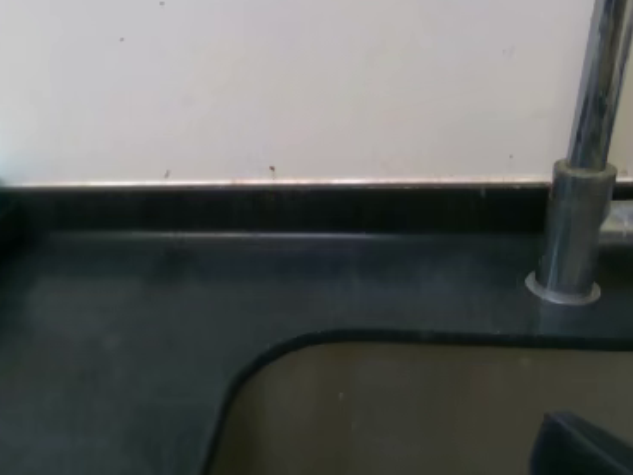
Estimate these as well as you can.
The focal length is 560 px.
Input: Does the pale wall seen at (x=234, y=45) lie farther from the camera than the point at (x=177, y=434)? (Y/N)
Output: Y.
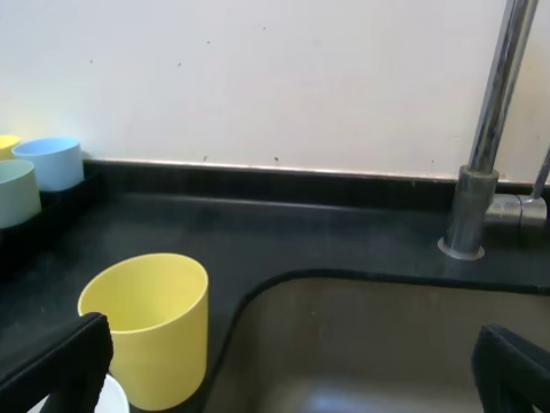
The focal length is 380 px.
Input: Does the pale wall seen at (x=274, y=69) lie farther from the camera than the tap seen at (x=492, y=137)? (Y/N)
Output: Y.
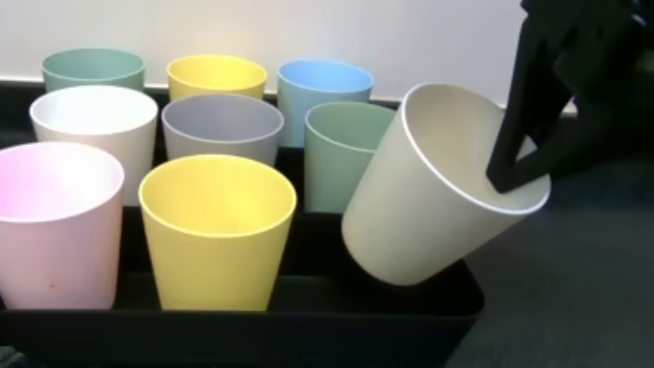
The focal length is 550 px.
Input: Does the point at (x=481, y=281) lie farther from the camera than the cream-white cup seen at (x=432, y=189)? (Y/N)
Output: Y.
